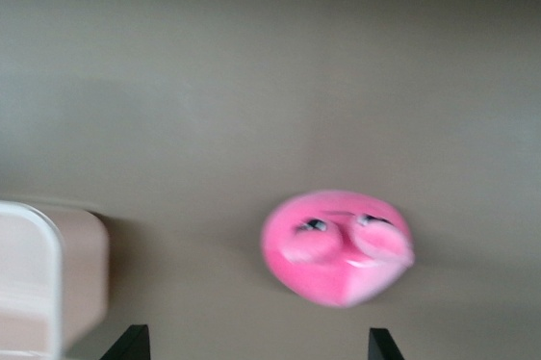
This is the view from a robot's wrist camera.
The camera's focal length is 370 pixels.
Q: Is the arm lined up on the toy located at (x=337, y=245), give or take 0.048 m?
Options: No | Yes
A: No
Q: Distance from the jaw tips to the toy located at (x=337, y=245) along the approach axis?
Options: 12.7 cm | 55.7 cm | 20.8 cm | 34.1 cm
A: 20.8 cm
